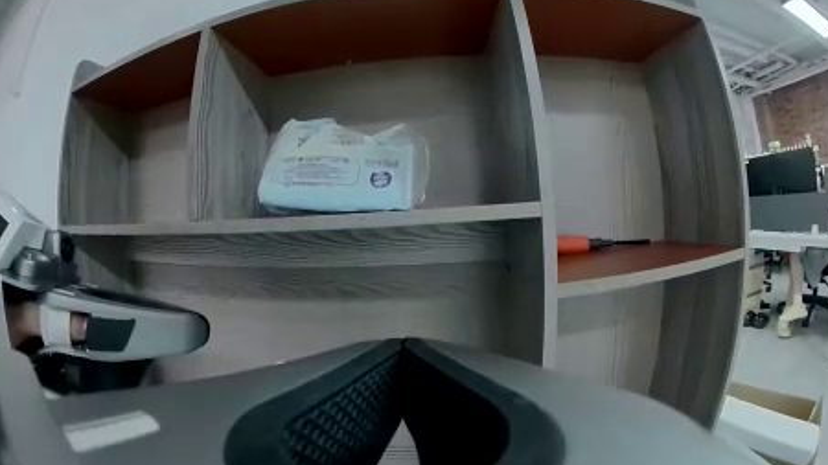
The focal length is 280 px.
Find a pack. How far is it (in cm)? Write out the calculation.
Location: (343, 166)
Edges: (343, 125), (343, 212)
Apparent size = 212 - 125 = 87 px
Actual size ~ 7.3 cm
Distance from the camera = focal length * actual size / apparent size = 280 * 7.3 / 87 = 23.5 cm
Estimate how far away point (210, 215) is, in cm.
23.8
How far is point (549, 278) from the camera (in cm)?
19.7
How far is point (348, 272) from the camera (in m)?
0.336
